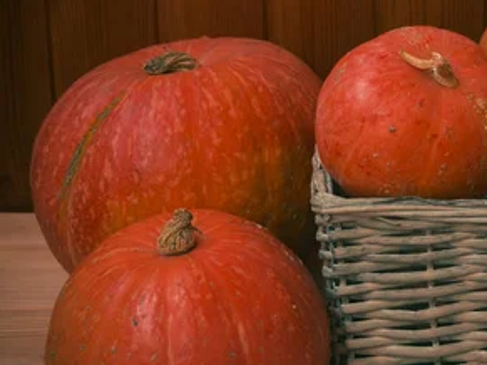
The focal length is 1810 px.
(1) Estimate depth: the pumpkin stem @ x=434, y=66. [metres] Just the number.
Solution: 1.27
